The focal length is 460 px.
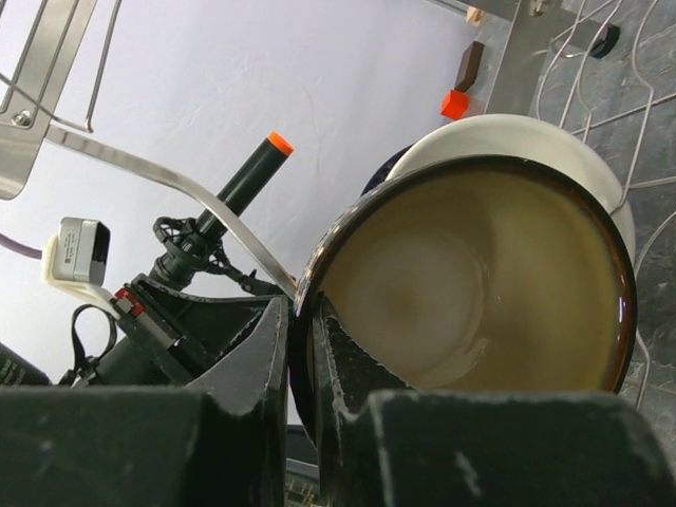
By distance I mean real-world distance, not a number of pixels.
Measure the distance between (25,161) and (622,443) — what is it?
1.035 ft

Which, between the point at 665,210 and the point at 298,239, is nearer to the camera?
the point at 665,210

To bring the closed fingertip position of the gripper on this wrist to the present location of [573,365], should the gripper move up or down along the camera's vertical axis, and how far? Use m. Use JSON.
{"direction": "down", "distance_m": 0.023}

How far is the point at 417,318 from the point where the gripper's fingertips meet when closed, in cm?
5.1

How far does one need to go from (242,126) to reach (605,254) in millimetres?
625

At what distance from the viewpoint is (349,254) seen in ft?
0.528

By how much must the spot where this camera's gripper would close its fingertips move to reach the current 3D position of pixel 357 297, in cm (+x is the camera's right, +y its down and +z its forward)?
(1.9, -0.1, 2.0)

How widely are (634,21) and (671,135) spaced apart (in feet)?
0.382

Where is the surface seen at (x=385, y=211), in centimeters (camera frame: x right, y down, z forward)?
(1.6, -1.4, 15.9)

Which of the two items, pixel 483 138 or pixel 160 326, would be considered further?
pixel 160 326

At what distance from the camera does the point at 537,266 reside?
0.554 ft

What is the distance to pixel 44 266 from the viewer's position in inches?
11.04

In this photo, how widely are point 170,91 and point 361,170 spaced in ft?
1.045

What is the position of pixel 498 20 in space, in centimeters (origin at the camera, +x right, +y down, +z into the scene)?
(20.1, -29.5, 59.0)

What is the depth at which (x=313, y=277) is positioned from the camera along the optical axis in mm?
129

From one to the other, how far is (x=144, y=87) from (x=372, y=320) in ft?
2.114

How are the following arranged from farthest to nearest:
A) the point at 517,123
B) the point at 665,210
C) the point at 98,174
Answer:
the point at 98,174, the point at 665,210, the point at 517,123

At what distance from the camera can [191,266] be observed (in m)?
0.513

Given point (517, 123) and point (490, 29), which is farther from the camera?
point (490, 29)

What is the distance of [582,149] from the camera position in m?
0.211

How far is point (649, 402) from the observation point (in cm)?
22.0

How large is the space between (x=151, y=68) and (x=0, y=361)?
0.549 m

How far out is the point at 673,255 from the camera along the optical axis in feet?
0.771

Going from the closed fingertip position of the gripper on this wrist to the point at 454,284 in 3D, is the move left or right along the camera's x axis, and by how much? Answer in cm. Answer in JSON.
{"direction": "right", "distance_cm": 5.6}

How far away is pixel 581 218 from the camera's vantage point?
15.3 centimetres

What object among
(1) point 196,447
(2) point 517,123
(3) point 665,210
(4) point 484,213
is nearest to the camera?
(1) point 196,447

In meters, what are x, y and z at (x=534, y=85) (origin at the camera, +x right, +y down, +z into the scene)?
(0.151, -0.130, 0.361)
